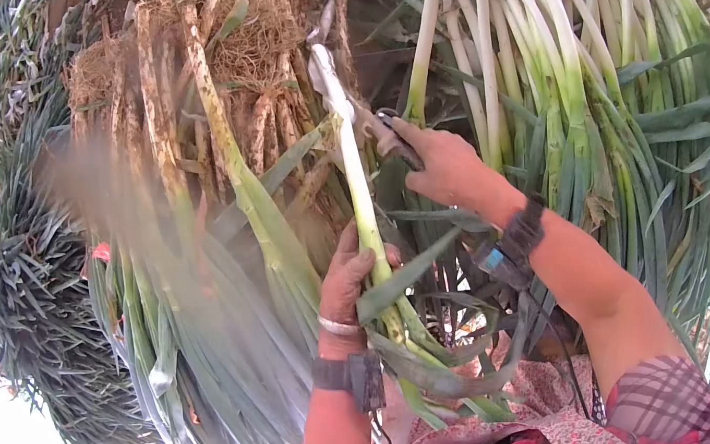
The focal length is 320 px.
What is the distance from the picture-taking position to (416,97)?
504 mm

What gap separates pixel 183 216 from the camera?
1.217ft

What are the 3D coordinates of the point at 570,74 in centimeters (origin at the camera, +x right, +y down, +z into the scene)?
(29.9, -20.1, 33.5)

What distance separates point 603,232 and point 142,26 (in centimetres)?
71.7

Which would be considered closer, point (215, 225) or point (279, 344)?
point (215, 225)

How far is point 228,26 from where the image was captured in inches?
14.24

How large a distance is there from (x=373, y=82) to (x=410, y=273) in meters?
0.635

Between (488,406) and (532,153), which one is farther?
(532,153)

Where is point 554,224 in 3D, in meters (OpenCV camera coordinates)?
(0.198, 0.003, 0.275)

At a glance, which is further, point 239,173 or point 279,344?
point 279,344

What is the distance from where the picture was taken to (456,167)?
321mm

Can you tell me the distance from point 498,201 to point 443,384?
19.1cm

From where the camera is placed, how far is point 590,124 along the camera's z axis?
327 millimetres

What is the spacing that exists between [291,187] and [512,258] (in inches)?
12.26

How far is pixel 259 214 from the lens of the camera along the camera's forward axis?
375 millimetres

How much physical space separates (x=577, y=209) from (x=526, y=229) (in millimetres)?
153

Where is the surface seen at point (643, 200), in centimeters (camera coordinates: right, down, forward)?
(42.0, -3.0, 32.5)

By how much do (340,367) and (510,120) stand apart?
18.42 inches

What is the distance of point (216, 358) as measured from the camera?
381 millimetres

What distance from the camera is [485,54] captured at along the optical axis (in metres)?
0.436

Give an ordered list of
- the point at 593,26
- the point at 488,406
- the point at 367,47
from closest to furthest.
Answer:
1. the point at 488,406
2. the point at 593,26
3. the point at 367,47

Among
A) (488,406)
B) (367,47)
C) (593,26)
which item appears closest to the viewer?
(488,406)

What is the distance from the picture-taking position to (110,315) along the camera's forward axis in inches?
19.42
